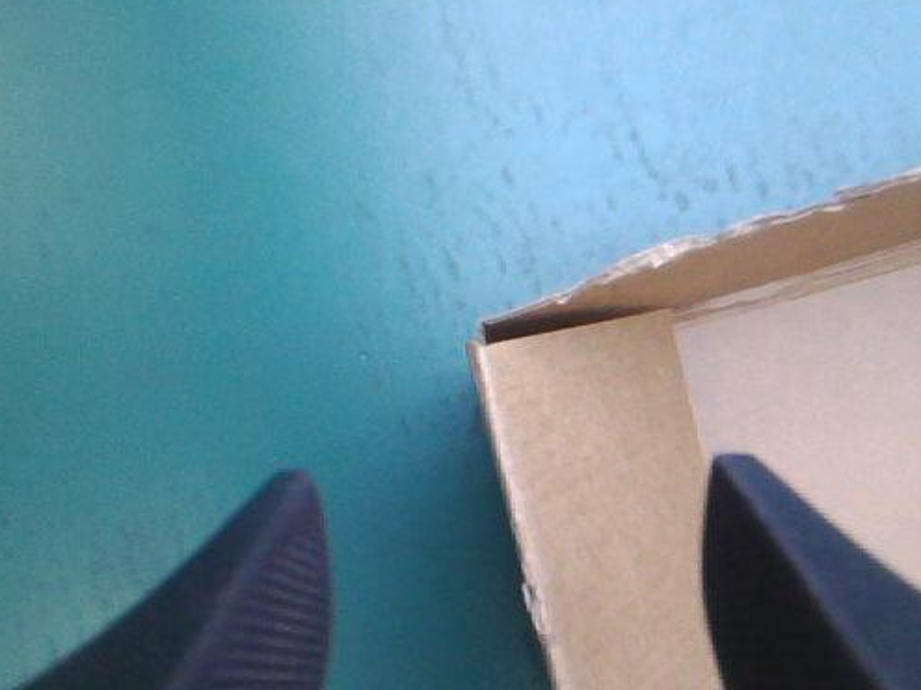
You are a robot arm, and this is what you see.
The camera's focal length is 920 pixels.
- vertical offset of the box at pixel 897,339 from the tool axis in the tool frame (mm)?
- Move 53mm down.
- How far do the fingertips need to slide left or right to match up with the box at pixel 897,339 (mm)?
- Probably 131mm right.
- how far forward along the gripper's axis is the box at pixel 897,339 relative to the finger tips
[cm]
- It's 18.1cm.
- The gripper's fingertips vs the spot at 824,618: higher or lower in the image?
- The gripper's fingertips are higher in the image.
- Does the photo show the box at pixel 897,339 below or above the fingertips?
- The box at pixel 897,339 appears above the fingertips in the photo.
